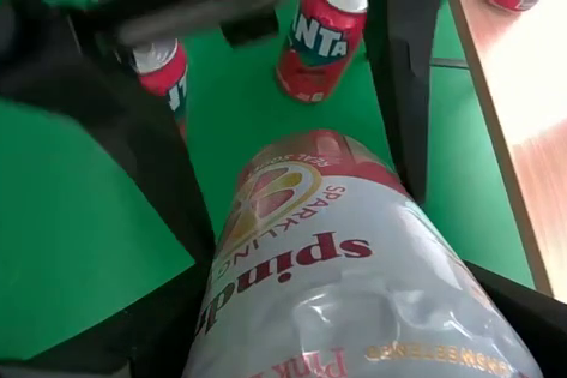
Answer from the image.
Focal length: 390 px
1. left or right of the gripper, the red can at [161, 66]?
Left
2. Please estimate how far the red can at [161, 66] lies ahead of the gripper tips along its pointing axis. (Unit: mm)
163 mm
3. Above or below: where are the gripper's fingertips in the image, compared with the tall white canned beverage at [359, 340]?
Above
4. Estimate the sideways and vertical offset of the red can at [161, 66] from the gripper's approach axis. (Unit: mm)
Left by 102 mm / up by 56 mm
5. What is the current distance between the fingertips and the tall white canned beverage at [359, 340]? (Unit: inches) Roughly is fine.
2 in
